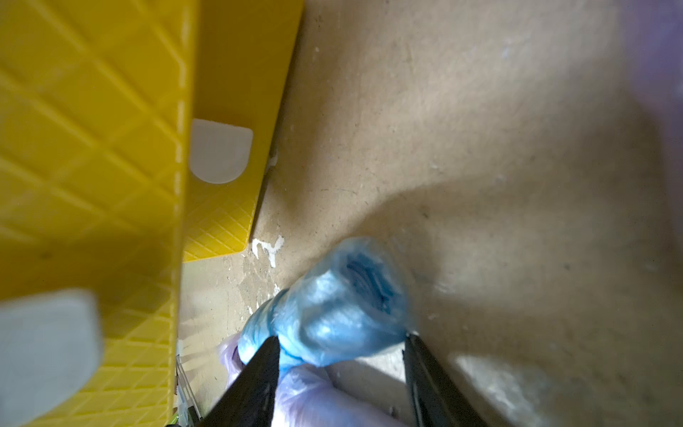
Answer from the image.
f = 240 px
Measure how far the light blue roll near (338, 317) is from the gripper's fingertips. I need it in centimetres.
1.4 centimetres
